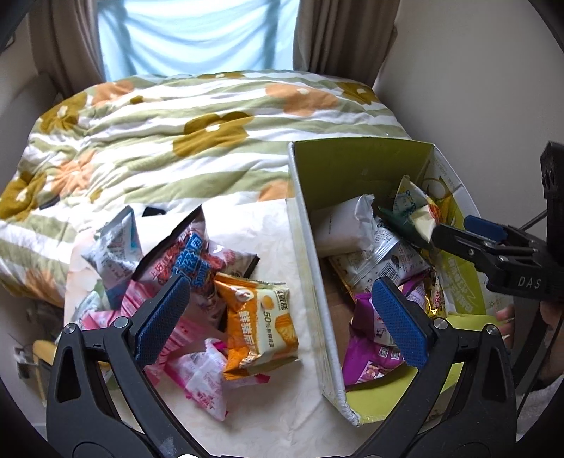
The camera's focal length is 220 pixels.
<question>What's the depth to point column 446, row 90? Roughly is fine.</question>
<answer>roughly 63 cm</answer>
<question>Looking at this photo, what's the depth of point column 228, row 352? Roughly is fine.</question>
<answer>roughly 19 cm</answer>
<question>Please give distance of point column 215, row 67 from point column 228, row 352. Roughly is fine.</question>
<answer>roughly 146 cm</answer>
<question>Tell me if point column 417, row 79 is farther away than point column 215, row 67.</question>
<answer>no</answer>
